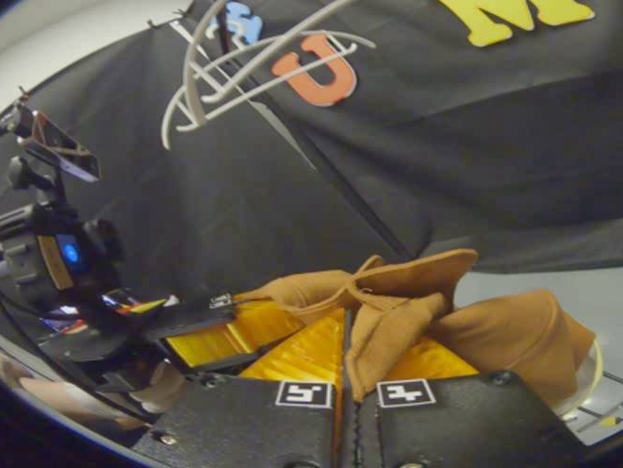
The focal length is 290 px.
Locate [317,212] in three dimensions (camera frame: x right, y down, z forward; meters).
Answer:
(0.021, -0.092, 1.097)

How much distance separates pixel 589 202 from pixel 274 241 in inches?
51.05

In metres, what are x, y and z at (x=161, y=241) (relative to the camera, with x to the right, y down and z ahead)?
(-0.742, 0.044, 1.245)

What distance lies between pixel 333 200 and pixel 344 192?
0.193 feet

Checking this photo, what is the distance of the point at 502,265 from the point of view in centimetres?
96.1

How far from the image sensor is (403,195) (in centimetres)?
95.1

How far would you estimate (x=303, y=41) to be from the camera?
0.68m

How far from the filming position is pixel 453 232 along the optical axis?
0.97 metres

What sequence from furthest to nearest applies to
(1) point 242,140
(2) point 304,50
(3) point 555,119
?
1. (1) point 242,140
2. (2) point 304,50
3. (3) point 555,119

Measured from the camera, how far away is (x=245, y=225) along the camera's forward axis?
1262 mm

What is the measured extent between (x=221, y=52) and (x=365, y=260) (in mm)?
1132

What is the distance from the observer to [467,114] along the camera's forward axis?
629 millimetres

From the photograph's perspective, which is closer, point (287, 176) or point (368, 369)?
point (368, 369)

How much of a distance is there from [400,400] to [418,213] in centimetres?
98.8

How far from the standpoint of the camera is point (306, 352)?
0.339 feet

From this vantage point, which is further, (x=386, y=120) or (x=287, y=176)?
(x=287, y=176)

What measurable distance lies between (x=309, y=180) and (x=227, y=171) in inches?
14.08

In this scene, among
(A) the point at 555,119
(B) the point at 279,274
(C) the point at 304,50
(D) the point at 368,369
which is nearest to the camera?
(D) the point at 368,369

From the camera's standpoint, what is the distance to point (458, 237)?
0.98m

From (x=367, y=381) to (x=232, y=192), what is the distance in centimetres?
115.9

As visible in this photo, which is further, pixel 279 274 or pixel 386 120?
pixel 279 274

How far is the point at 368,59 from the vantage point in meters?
0.63

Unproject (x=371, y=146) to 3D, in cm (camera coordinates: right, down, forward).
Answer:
(18.4, -31.2, 84.9)
